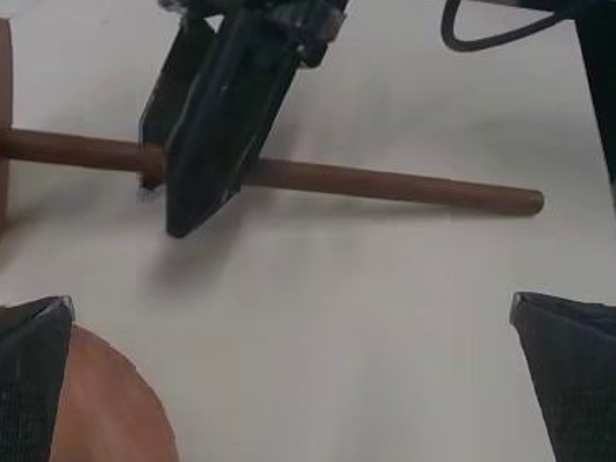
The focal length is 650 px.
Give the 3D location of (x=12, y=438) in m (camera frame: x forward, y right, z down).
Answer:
(0.072, -0.034, 0.024)

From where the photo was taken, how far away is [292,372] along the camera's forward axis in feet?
0.712

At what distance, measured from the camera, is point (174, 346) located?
0.718 feet

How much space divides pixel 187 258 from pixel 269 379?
6.7 cm

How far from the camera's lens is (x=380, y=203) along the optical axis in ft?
1.000

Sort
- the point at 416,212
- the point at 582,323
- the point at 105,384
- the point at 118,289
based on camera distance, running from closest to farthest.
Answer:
1. the point at 582,323
2. the point at 105,384
3. the point at 118,289
4. the point at 416,212

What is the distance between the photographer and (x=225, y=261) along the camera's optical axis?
0.257 meters

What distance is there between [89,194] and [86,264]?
0.048 metres

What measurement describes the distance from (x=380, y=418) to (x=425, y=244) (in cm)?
9.5

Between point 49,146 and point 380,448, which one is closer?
point 380,448

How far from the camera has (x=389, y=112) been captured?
38.5cm

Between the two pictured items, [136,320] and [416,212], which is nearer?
[136,320]

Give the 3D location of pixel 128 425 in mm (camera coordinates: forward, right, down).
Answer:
(177, -50, 54)

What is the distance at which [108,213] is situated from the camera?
0.897 feet

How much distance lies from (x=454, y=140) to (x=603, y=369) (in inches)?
11.60

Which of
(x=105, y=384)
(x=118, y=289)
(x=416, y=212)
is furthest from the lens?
(x=416, y=212)

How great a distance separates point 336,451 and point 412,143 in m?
0.201

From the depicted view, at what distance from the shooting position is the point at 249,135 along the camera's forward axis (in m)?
0.233

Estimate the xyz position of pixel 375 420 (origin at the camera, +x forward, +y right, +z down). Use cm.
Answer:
(20.6, 2.1, 5.9)

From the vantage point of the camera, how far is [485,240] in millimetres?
291

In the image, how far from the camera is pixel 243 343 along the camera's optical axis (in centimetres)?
22.4

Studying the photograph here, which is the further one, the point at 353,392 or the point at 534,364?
the point at 353,392

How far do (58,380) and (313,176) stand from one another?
19.7 cm
